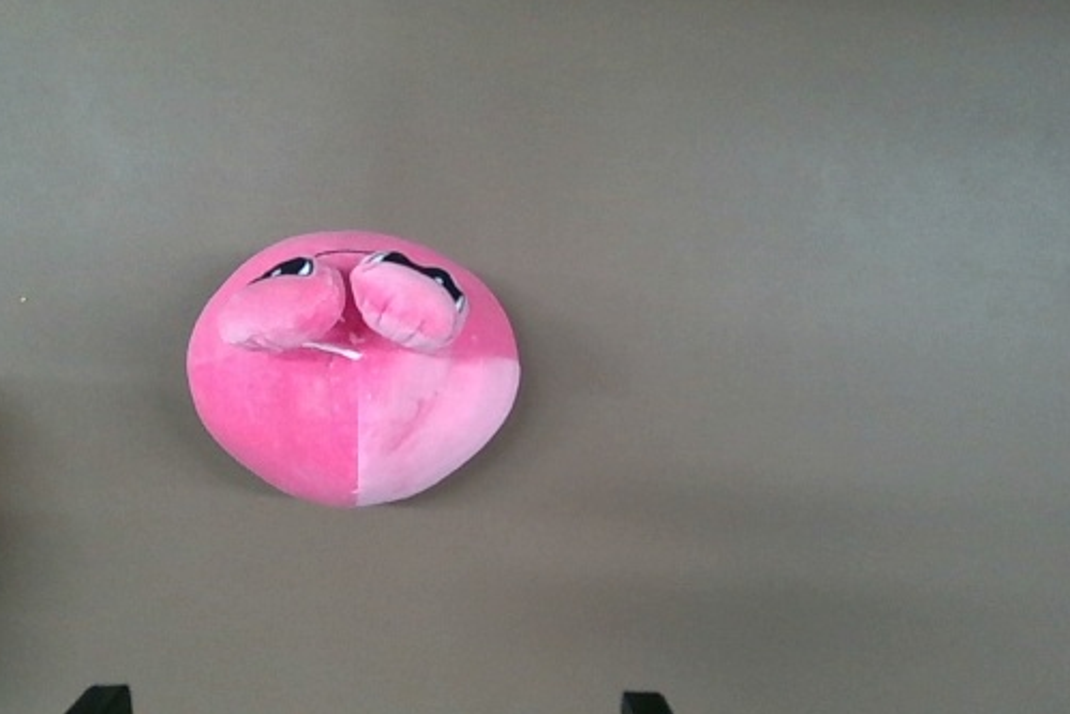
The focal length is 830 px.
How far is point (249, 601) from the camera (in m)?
0.571
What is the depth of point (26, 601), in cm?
56.9
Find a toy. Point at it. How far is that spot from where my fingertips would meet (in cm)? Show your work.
Where the fingertips would meet: at (386, 712), depth ~ 16.4 cm
Toy: at (352, 372), depth ~ 42.4 cm
Ahead = object depth - fingertip depth = 42.4 - 16.4 = 26.0 cm
Right of the fingertips ~ -3.4 cm
Down from the fingertips ~ -7.9 cm
Total distance = sqrt(ahead**2 + right**2 + down**2) = sqrt(26.0**2 + (-3.4)**2 + (-7.9)**2) = 27.4 cm
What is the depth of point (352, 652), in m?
0.577
